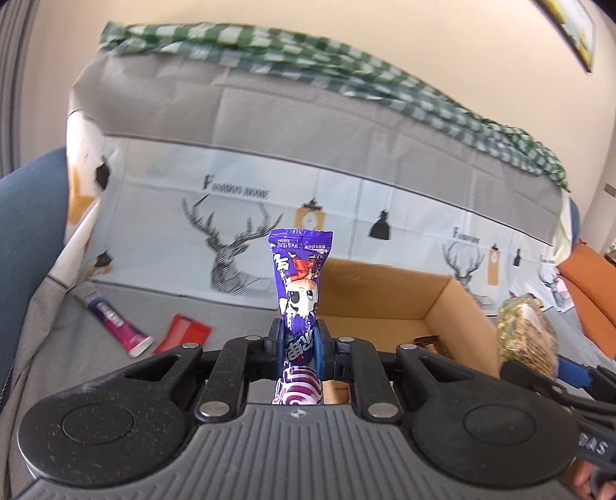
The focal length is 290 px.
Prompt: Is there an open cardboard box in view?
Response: Yes, there is.

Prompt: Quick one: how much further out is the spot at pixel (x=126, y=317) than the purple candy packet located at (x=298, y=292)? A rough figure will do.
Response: approximately 20 cm

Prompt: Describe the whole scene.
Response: A black gripper reaches over a grey sofa, with a colourful purple packet held upright between its jaws. An open cardboard box sits behind the packet, and a few small items lie on the seat. The back of the sofa is draped with fabric, including a piece printed with deer heads and lanterns.

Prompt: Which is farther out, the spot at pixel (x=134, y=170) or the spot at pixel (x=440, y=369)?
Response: the spot at pixel (x=134, y=170)

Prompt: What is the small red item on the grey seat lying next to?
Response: It is lying next to a purple tube-shaped packet.

